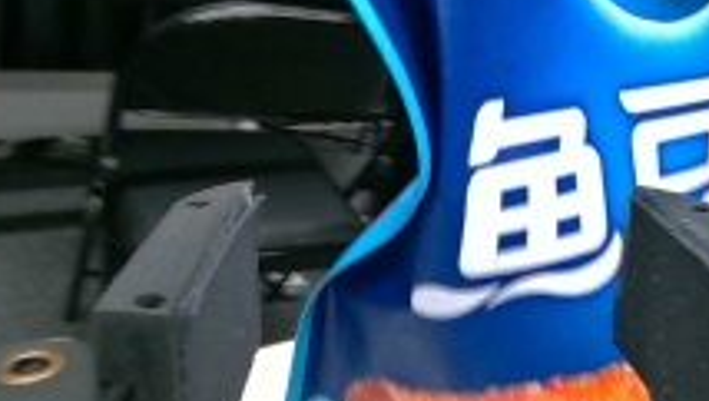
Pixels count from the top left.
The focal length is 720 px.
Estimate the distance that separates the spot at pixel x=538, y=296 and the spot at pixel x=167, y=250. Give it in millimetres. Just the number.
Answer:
78
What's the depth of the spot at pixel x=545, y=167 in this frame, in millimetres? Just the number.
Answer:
132
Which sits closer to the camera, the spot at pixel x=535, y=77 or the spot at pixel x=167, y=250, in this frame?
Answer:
spot at pixel x=167, y=250
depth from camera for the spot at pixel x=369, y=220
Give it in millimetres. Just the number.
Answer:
1206
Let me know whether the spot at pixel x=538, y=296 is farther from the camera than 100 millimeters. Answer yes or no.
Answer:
yes
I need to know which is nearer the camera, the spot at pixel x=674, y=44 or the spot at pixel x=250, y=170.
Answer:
spot at pixel x=674, y=44
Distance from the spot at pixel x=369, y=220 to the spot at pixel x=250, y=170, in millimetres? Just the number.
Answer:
218
